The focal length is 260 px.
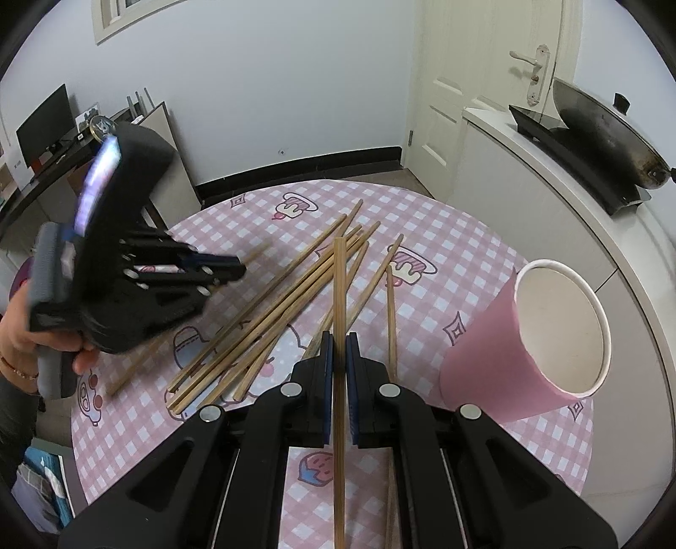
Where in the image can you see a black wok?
(613,139)

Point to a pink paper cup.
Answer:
(549, 338)

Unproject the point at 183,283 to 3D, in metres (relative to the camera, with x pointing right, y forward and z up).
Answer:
(-0.098, 0.147, -0.005)

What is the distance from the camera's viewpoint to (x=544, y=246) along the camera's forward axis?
1.038 feet

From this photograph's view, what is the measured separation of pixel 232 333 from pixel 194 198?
142.3 cm

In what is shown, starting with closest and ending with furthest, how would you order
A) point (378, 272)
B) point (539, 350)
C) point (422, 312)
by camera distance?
point (539, 350), point (422, 312), point (378, 272)

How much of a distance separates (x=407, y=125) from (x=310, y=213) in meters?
1.49

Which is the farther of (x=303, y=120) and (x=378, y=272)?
(x=303, y=120)

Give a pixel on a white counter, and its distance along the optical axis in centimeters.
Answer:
(549,178), 26.8 centimeters

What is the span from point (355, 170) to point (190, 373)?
1629 millimetres

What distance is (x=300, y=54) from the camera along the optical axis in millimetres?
969

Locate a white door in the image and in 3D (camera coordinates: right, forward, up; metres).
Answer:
(465,85), at (0.573, 0.830, 0.849)

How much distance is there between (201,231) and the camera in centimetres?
28.8

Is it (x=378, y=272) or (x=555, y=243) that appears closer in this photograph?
(x=378, y=272)

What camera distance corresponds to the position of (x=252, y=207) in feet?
1.02

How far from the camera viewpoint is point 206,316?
0.22 meters

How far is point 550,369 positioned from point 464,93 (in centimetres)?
122.1

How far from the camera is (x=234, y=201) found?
0.32m

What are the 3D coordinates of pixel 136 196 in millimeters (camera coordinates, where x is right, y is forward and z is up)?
(-86, 83, 34)

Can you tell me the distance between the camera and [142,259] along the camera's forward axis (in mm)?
156

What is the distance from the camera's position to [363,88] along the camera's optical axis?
120.4cm
